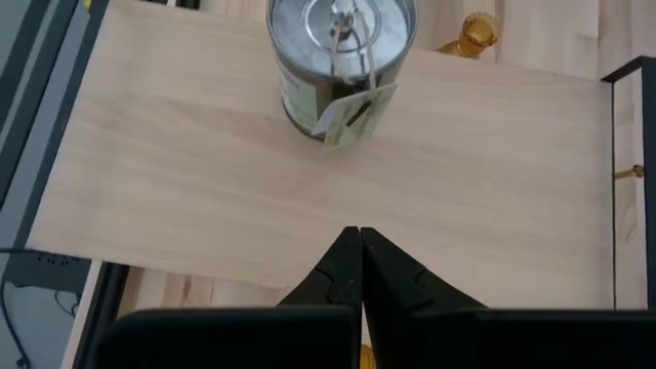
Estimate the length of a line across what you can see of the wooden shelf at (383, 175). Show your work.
Real size ≈ 39.7 cm
Edge pixels: (68, 122), (609, 213)
Apparent size = √((609 - 68)² + (213 - 122)²) = 549 px
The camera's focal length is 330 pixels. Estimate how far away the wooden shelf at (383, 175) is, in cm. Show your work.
Depth = focal length · real size / apparent size = 330 · 39.7 / 549 = 23.9 cm
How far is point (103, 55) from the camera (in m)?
0.245
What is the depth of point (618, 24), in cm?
44.8
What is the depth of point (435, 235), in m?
0.232
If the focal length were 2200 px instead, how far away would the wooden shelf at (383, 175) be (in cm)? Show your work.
Depth = focal length · real size / apparent size = 2200 · 39.7 / 549 = 159.1 cm
